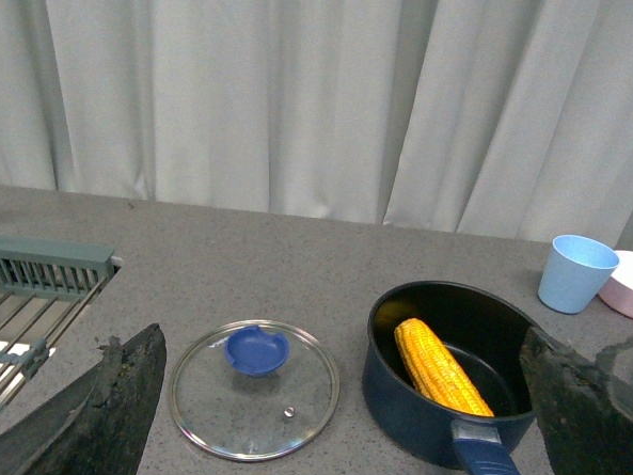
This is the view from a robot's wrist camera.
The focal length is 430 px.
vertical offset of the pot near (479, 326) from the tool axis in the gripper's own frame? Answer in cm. 21.6 centimetres down.
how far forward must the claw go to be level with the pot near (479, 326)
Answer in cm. Approximately 27.8 centimetres.
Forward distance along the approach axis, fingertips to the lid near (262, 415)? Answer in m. Approximately 0.196 metres.
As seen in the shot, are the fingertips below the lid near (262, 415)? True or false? False.
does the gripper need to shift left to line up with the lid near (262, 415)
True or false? True.
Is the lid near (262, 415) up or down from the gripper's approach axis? Down.
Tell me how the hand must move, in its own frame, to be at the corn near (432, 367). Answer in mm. 110 millimetres to the right, 208 millimetres down, 208 millimetres forward.
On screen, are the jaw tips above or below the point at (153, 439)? Above.
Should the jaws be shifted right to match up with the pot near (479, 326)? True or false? True.
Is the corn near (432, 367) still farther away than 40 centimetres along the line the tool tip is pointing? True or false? False.
